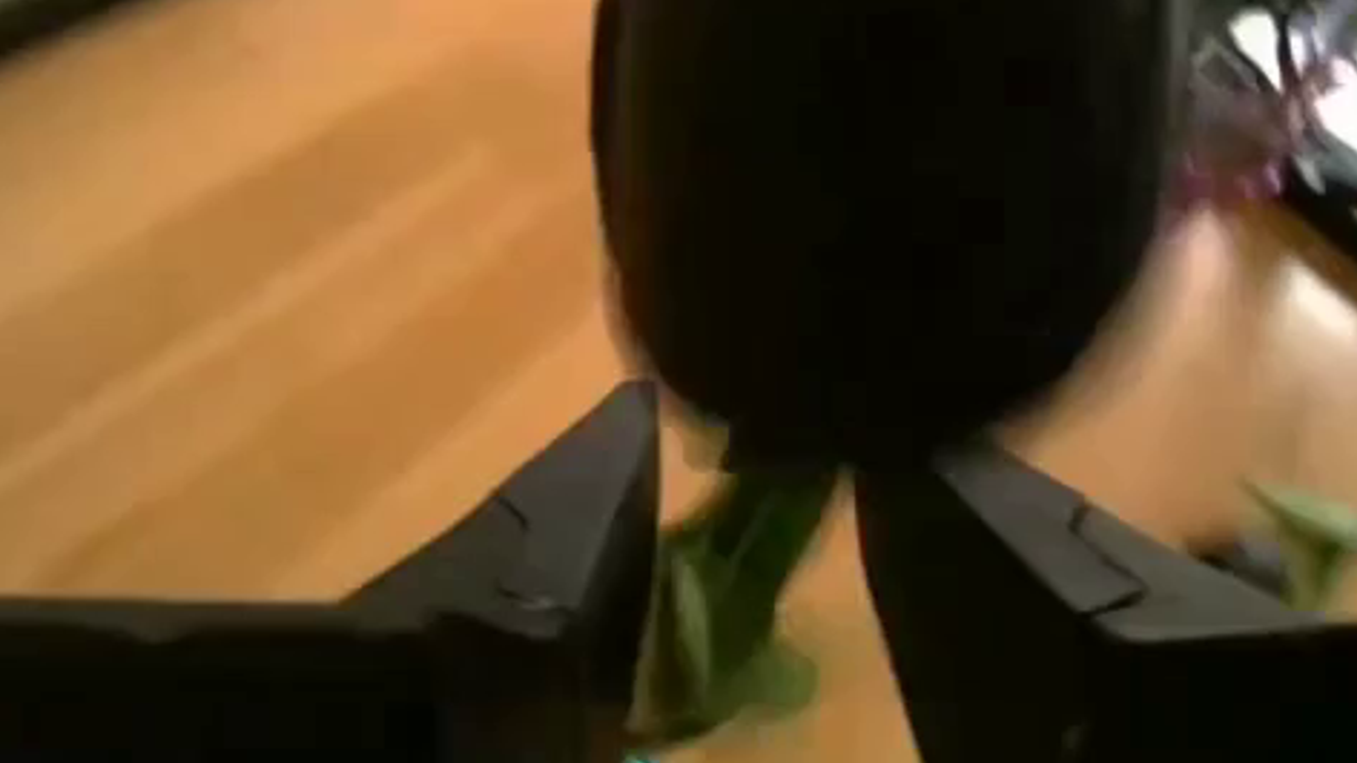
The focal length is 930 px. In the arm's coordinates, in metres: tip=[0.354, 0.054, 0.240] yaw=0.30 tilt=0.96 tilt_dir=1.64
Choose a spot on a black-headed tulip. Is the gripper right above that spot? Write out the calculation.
Black-headed tulip: pixel (870, 81)
Going straight down, the gripper lands at: (730, 425)
Gap right in the image ≈ -0.008 m (as if seen from straight overhead; perspective puts the point's pixel right of the landing spot)
Gap up in the image ≈ 0.007 m
Image right, in the arm's axes = (cos(yaw), sin(yaw)) = (cos(0.30), sin(0.30)) = (0.955, 0.296)
Image up, in the arm's axes = (-sin(yaw), cos(yaw)) = (-0.296, 0.955)
Move = gap right · image right + gap up · image up = -0.008 · (0.955, 0.296) + 0.007 · (-0.296, 0.955) = (-0.010, 0.004) m
New position = tip + move = (0.354, 0.054) + (-0.010, 0.004) = (0.344, 0.058) m
Length of the move = √((-0.010)² + 0.004²) = 0.011 m
Lined up (within 0.02 m)? 0.011 < 0.02, so yes
